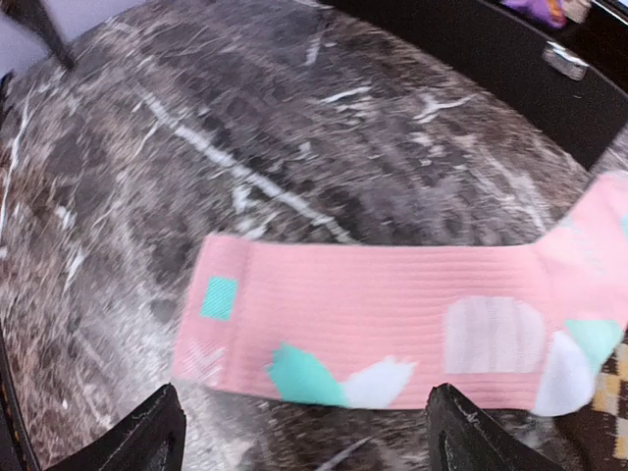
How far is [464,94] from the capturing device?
24.4 centimetres

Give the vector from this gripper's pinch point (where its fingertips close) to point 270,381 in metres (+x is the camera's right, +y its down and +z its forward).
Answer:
(-0.017, 0.018, 0.058)

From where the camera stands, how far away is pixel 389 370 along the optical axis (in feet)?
0.48

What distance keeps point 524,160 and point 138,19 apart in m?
0.50

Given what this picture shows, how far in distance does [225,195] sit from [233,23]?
24.8 cm

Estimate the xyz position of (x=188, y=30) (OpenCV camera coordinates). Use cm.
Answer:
(-13.5, -23.9, 32.6)

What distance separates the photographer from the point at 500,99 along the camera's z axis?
0.24m

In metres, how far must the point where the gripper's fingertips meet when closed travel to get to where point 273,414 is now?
0.06

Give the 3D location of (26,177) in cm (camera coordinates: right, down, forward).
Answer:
(-25.6, -5.5, 23.4)

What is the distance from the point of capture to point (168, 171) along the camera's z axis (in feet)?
0.72

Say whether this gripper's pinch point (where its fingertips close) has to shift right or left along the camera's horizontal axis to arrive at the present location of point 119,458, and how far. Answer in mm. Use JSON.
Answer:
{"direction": "left", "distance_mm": 42}

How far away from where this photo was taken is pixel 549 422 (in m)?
0.13

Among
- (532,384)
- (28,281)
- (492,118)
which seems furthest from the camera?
(492,118)

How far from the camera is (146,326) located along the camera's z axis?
0.17 metres

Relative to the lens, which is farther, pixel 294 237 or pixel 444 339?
pixel 294 237

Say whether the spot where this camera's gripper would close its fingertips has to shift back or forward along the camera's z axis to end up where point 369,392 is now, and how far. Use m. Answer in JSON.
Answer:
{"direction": "forward", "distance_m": 0.050}

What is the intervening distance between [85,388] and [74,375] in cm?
1.2

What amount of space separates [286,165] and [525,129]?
0.20 m

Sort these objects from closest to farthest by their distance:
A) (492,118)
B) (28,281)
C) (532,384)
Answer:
(532,384) → (28,281) → (492,118)

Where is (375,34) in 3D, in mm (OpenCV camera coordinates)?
(71, -203, 293)

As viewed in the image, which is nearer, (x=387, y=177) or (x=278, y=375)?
(x=278, y=375)

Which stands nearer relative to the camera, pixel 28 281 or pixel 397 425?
pixel 397 425

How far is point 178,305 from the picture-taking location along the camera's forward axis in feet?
0.57

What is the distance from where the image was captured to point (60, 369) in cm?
15.5

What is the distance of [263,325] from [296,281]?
2.9 centimetres

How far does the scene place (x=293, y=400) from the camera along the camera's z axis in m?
0.15

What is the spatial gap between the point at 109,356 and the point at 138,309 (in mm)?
33
